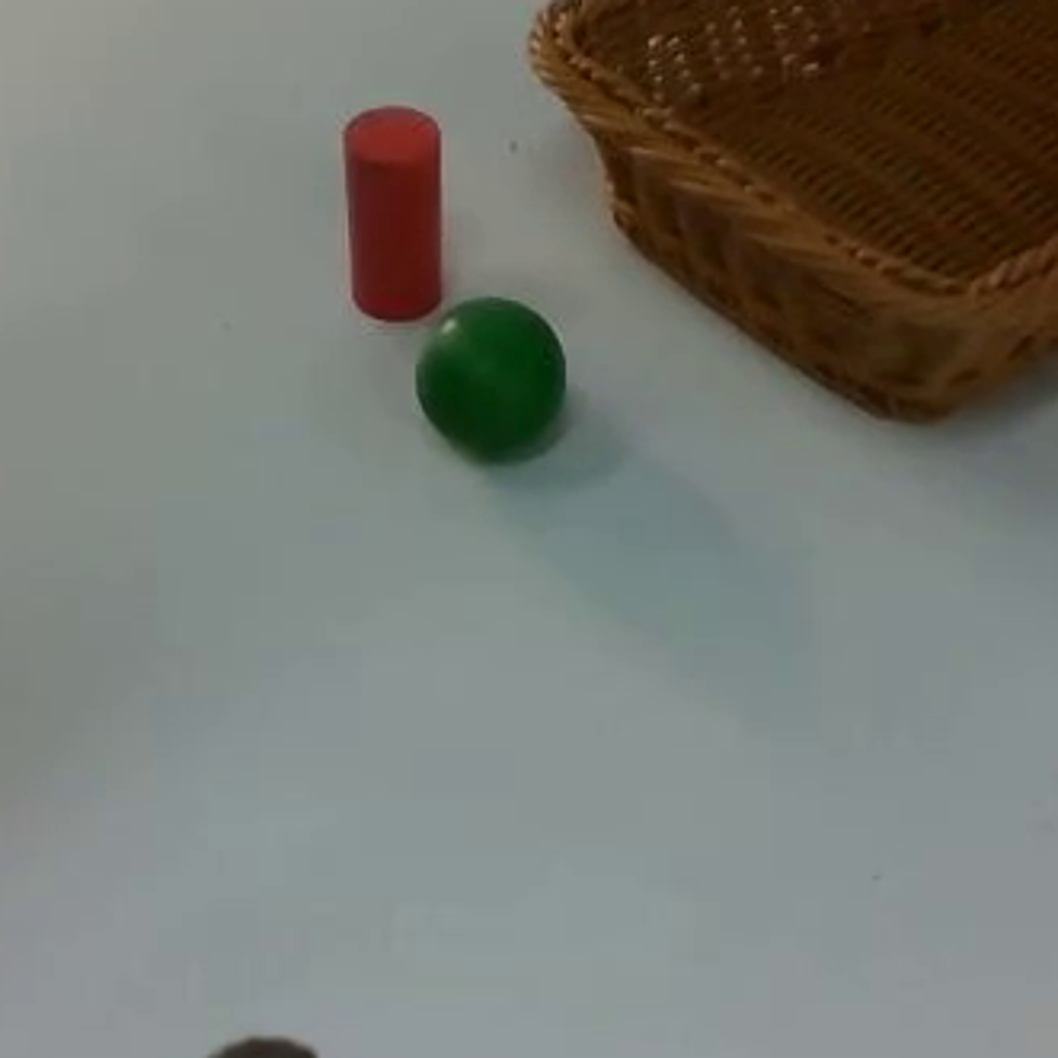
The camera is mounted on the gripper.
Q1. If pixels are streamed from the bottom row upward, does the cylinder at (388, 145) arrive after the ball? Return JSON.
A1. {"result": "yes"}

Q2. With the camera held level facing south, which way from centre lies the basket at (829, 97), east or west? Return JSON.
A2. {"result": "west"}

